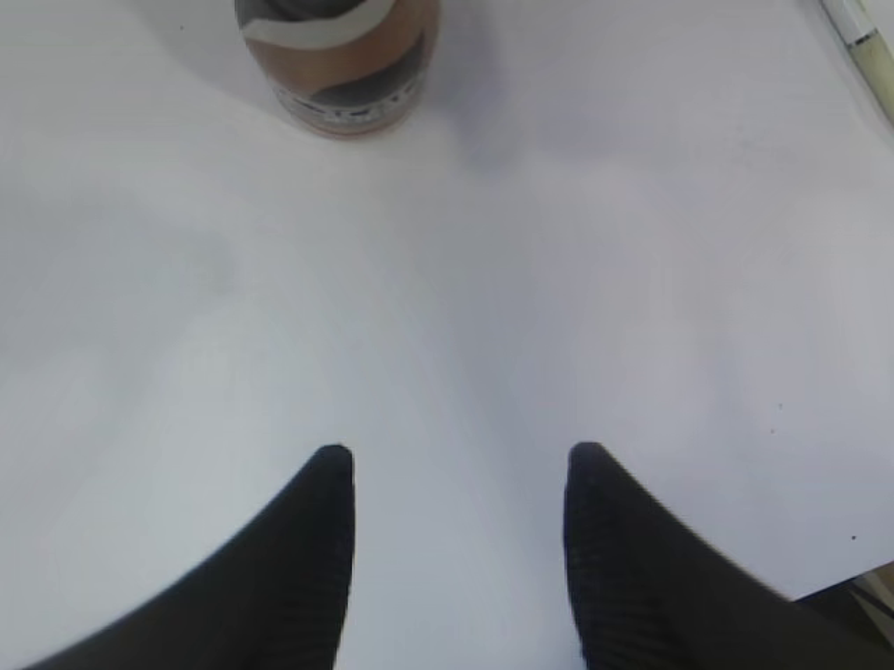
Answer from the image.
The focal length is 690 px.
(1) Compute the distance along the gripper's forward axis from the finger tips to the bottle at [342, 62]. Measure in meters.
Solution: approx. 0.093 meters
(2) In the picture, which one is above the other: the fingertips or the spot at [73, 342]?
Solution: the spot at [73, 342]
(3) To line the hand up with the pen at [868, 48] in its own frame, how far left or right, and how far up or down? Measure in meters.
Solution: right: 0.169 meters / up: 0.072 meters
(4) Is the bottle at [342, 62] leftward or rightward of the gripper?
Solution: left
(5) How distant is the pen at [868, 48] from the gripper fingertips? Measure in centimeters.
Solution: approx. 27.5 centimeters
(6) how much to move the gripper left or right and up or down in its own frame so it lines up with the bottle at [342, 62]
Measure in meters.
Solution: left: 0.031 meters / up: 0.069 meters
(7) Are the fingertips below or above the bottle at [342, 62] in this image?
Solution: below
